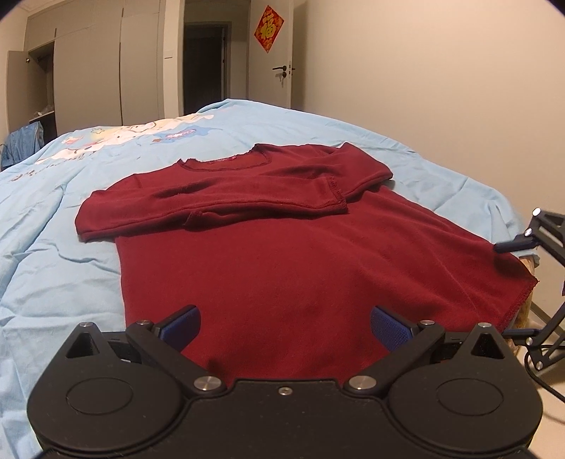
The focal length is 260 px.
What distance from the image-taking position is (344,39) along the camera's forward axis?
5.686 ft

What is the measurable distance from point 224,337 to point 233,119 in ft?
3.41

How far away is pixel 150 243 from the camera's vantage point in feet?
0.80

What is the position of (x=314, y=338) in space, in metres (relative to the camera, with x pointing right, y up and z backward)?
(0.019, -0.065, -0.175)

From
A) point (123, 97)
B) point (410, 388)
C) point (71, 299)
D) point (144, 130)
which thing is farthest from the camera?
point (123, 97)

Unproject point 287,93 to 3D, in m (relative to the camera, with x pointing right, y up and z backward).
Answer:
(0.007, 1.369, -2.151)

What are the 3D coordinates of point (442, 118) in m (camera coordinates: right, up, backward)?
(0.946, 0.760, -1.280)

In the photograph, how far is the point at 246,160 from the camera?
496mm

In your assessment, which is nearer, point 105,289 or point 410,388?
point 410,388

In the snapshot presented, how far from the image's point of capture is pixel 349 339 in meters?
0.17

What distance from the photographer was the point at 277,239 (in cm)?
26.0

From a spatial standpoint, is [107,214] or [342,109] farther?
[342,109]

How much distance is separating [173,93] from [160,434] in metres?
3.07

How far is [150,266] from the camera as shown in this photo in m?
0.22

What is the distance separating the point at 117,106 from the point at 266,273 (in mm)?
2943

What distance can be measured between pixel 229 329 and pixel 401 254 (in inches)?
6.59

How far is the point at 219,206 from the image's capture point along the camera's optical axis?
0.28m

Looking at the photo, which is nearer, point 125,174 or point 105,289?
point 105,289

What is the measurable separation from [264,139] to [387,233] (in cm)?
52.0

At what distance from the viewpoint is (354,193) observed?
0.36 metres

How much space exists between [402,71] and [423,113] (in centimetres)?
34.7

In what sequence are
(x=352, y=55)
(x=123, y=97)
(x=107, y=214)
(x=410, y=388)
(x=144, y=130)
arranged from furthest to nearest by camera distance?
(x=123, y=97) → (x=352, y=55) → (x=144, y=130) → (x=107, y=214) → (x=410, y=388)

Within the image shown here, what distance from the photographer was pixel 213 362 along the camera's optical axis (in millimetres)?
156
